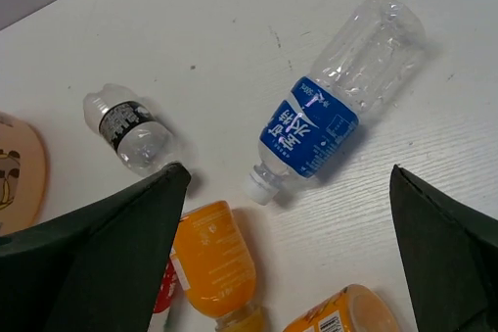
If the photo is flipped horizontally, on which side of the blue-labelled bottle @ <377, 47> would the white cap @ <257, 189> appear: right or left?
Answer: Right.
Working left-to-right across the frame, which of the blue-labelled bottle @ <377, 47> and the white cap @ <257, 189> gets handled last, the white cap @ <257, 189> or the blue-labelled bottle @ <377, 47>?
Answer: The blue-labelled bottle.
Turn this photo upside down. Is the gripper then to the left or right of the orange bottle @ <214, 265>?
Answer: Left.
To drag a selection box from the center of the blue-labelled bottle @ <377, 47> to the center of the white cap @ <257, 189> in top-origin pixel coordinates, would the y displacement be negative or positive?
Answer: Positive.
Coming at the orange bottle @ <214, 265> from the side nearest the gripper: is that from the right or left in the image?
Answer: Right.
